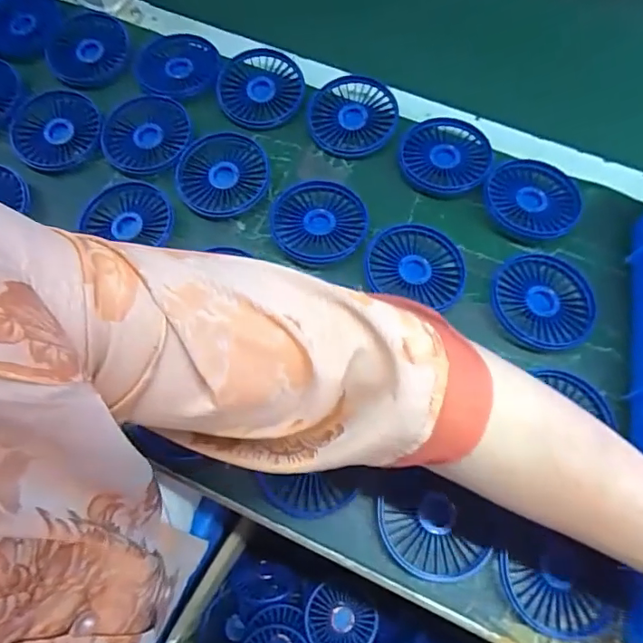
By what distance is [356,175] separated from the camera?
48.7cm

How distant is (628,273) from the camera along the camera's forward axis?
43.7 cm

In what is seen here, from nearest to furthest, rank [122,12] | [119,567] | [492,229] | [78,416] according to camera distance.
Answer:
[78,416] < [119,567] < [492,229] < [122,12]

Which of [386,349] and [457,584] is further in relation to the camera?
[457,584]

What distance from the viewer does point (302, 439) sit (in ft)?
0.839

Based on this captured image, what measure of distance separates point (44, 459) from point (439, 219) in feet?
1.250

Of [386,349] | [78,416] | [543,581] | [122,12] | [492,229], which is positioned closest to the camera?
[78,416]

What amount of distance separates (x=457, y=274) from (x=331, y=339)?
0.259 m

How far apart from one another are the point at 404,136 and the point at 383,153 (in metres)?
0.027

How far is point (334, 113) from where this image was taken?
499mm

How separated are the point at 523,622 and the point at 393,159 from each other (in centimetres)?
39.4

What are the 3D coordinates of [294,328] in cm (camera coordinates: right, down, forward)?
(-1.1, 0.3, 21.3)

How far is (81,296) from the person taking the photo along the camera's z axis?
0.588 feet

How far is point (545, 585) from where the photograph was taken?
0.355 meters

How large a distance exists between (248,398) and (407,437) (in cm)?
7.4

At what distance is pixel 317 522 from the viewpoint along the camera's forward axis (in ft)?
1.251

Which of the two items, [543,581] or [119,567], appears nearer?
[119,567]

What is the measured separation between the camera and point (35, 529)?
19.1 cm

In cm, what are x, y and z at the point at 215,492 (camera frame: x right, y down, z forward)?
(-8.1, 13.1, 39.0)

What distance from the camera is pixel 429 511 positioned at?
0.376 metres

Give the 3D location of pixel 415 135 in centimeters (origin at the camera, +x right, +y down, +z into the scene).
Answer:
(9.1, -18.1, 49.4)

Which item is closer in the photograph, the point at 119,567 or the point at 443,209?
the point at 119,567

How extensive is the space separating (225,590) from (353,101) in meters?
0.598
